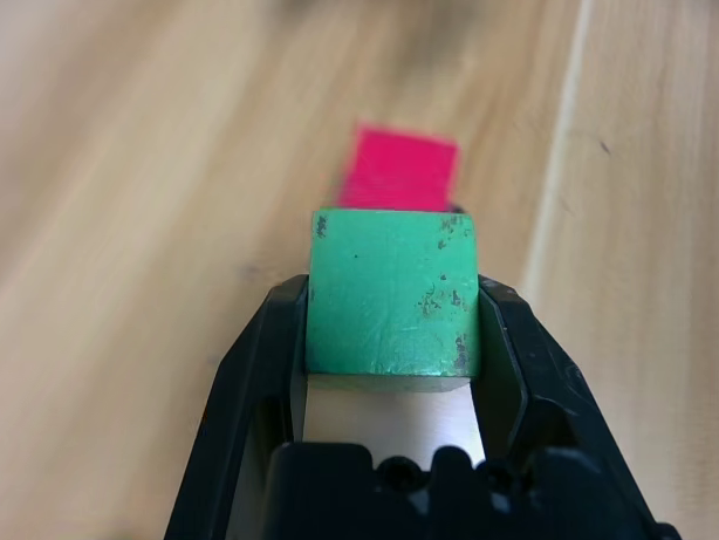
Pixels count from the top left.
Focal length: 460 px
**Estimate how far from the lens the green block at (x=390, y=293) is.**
105 mm

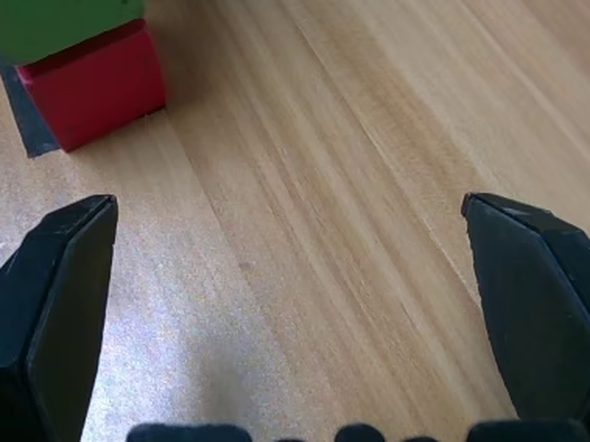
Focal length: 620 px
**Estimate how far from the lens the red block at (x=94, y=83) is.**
175 mm

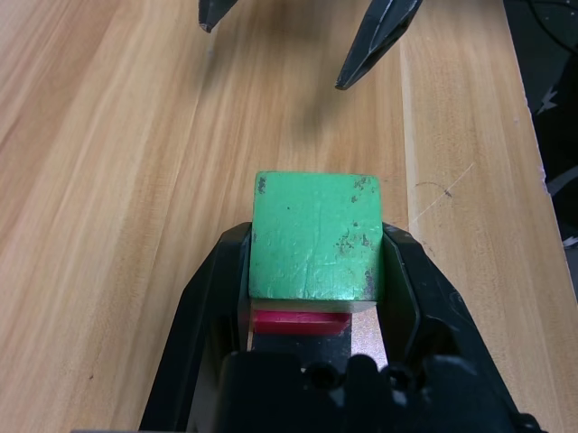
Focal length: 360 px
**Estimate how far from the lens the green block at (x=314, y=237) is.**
107 mm

